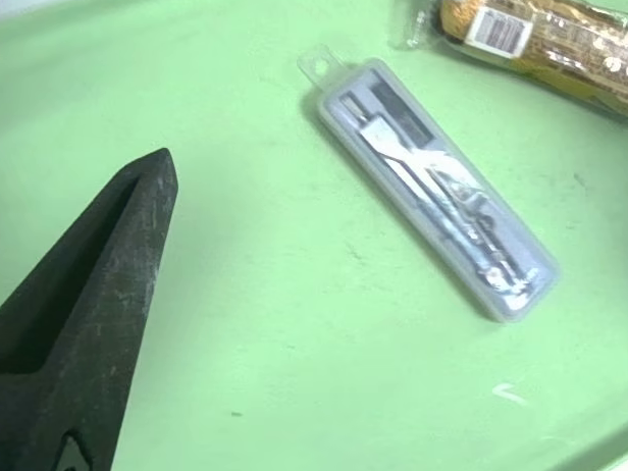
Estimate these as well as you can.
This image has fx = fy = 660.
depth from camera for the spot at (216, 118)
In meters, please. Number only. 0.281
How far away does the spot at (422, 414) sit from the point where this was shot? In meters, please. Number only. 0.274
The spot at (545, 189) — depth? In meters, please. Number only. 0.295
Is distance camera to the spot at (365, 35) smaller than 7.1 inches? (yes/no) no
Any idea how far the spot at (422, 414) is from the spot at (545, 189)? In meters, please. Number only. 0.115
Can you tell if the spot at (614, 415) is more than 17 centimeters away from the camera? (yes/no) yes
